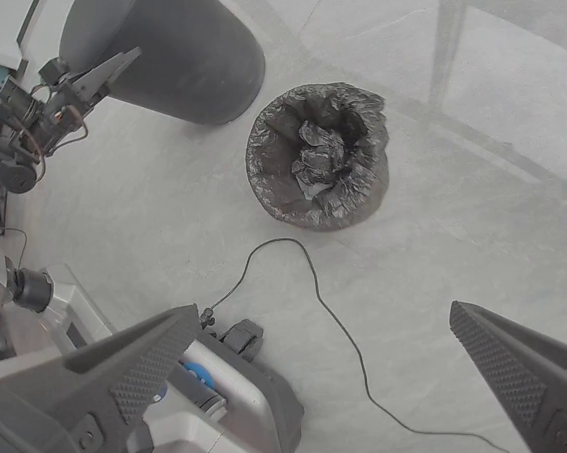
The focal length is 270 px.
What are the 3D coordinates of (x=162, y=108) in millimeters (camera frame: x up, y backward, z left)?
(270, -582, 300)

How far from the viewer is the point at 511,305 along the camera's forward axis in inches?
19.34

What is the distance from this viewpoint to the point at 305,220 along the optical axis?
434 millimetres

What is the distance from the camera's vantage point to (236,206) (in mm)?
783

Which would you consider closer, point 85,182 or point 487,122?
point 487,122

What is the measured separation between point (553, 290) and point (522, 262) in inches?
4.62

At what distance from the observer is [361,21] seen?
556 mm

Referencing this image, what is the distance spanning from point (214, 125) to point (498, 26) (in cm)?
82.5

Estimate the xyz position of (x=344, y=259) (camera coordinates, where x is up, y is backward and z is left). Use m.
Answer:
(-0.085, -0.659, -0.149)

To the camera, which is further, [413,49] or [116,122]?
[116,122]

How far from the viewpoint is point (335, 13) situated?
584 millimetres

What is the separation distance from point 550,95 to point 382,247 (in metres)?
0.549

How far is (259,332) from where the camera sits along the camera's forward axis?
0.767 meters

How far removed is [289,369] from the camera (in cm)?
76.3

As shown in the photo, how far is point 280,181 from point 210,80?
0.291 m

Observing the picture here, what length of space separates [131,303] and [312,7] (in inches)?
50.59

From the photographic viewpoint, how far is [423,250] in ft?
1.876

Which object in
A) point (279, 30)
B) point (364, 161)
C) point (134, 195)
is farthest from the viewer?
point (134, 195)

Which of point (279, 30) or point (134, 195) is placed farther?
point (134, 195)

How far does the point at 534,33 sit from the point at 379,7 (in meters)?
0.414

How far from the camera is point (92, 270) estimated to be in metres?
1.208

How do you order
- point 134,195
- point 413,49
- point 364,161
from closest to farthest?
1. point 364,161
2. point 413,49
3. point 134,195

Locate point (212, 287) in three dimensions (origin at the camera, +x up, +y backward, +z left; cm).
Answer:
(-19.5, -85.5, 22.6)
